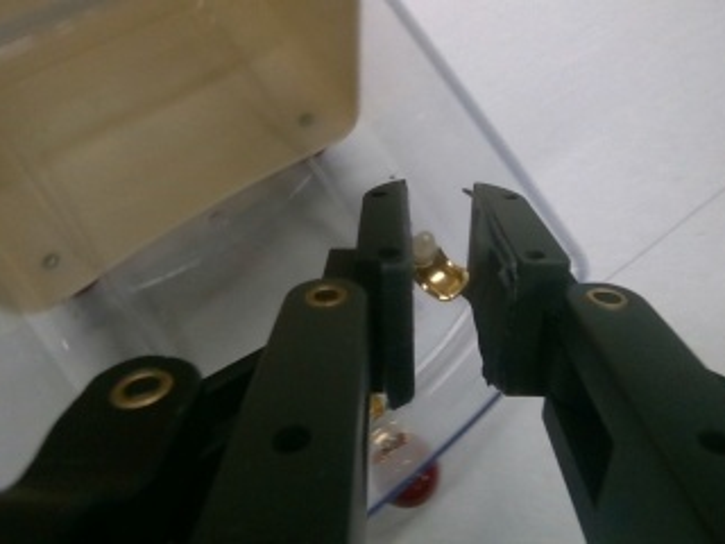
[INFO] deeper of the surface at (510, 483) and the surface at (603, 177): the surface at (603, 177)
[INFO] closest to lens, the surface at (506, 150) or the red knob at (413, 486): the red knob at (413, 486)
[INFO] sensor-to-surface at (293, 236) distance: 17.8 centimeters
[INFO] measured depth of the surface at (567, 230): 17.9 centimeters
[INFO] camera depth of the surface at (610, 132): 19.6 centimeters
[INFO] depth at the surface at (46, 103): 17.9 centimeters
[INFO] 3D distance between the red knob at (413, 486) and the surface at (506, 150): 13.1 centimeters
